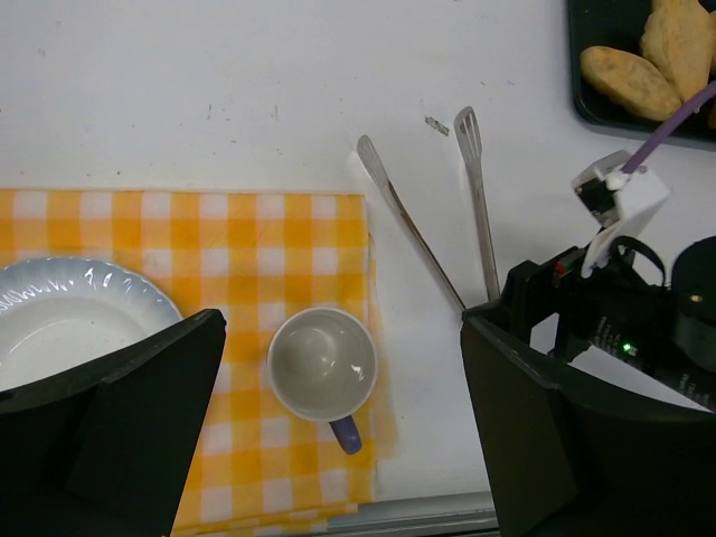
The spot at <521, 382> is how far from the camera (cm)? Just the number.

9

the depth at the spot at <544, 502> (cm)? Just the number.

8

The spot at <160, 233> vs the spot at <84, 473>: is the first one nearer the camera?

Nope.

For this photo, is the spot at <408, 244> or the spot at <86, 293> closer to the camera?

spot at <86, 293>

